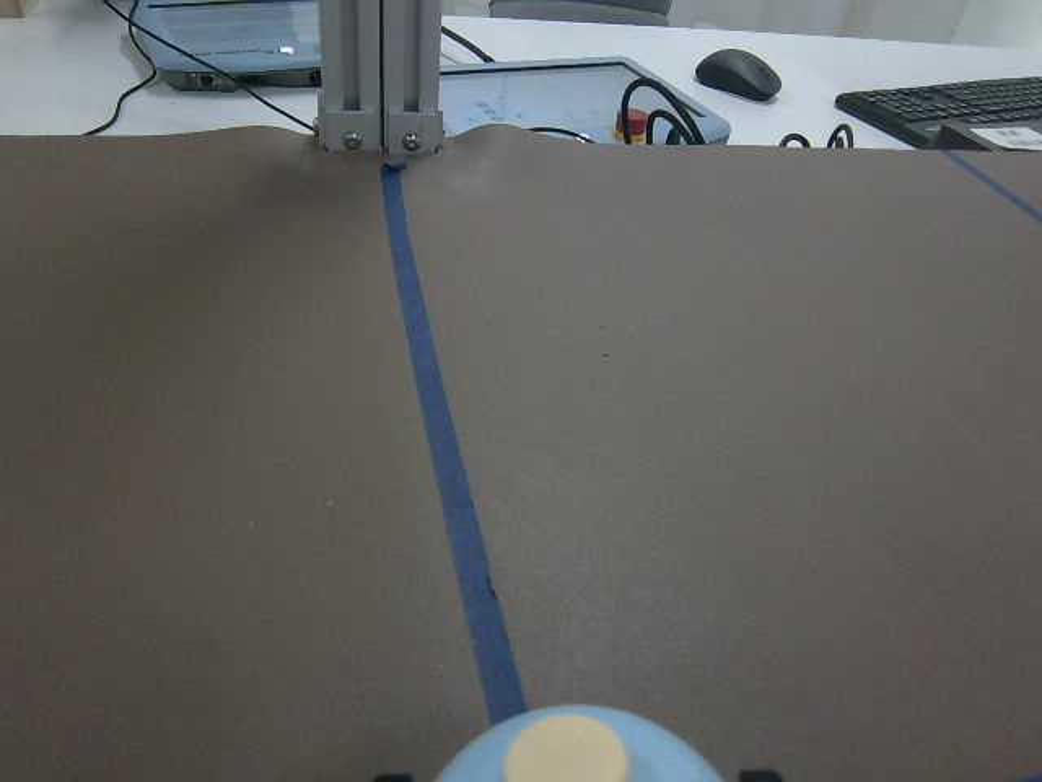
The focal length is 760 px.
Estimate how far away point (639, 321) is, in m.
0.336
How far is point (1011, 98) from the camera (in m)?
0.943
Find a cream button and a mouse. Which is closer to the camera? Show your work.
Cream button: at (565, 748), depth ≈ 14.9 cm
Mouse: at (736, 72), depth ≈ 88.0 cm
Compare the depths: 14.9 < 88.0
Closer: cream button
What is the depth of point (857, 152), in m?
0.520
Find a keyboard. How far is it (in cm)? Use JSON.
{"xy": [914, 113], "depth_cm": 86.0}
